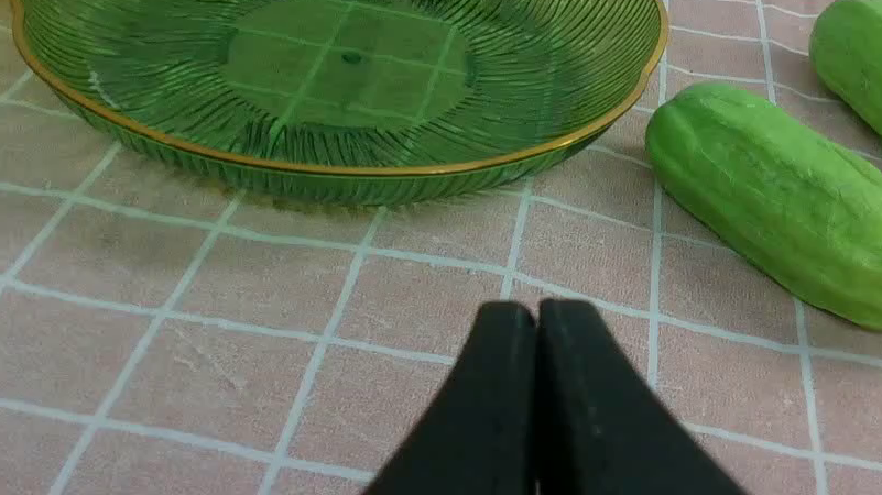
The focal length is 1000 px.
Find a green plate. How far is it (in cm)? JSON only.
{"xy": [307, 177], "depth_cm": 30.9}
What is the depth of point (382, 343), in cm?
29.8
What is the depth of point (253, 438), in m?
0.267
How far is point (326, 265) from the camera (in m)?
0.320
